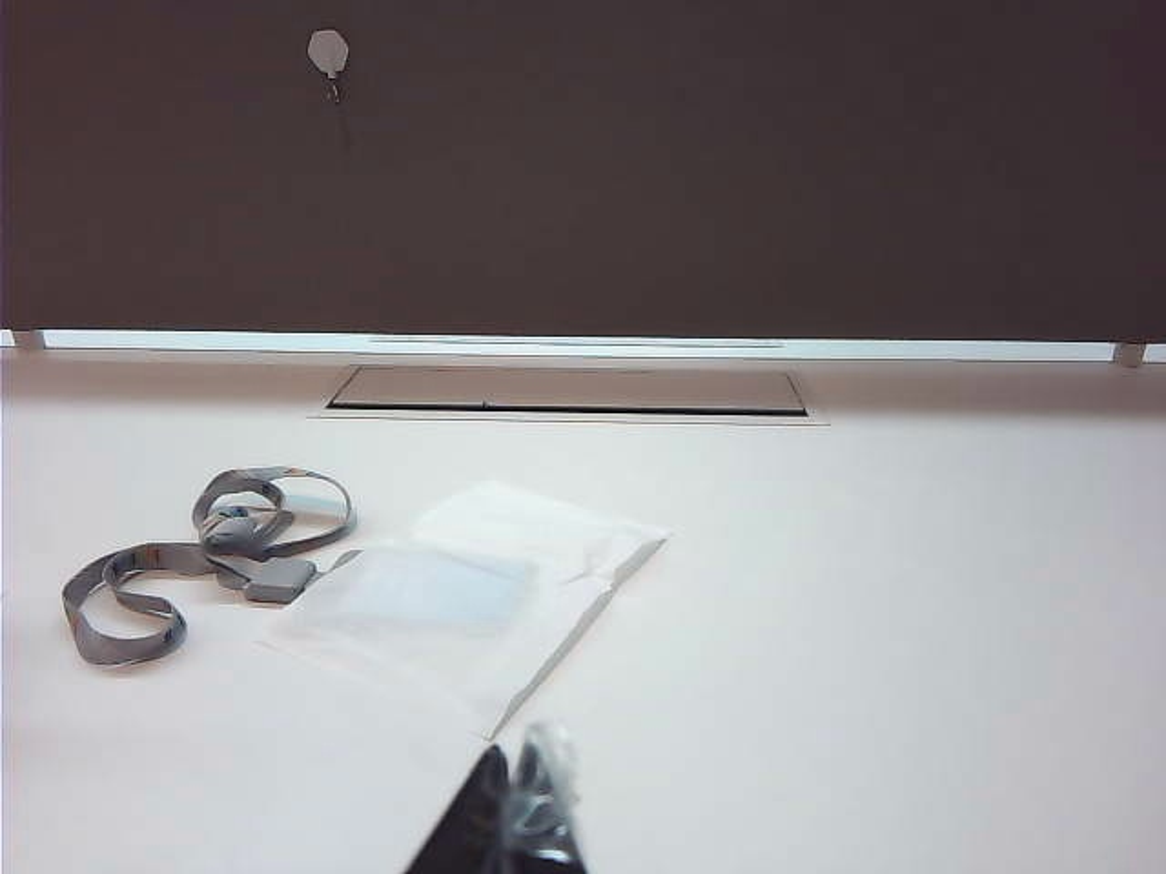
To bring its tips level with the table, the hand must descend 174mm.
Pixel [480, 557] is 0mm above the table.
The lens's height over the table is 247mm.
